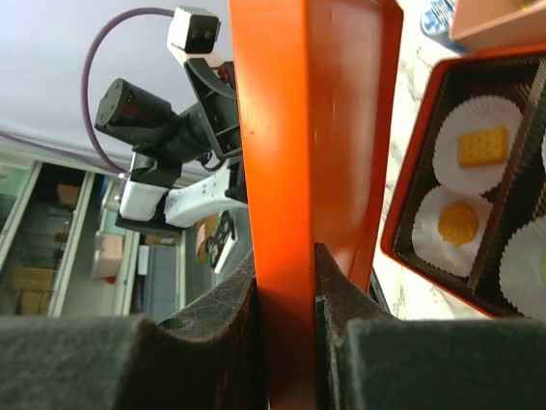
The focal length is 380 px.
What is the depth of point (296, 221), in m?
0.086
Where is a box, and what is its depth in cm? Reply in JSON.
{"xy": [108, 255], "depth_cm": 252.8}
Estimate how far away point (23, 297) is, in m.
2.111
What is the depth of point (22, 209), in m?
2.357
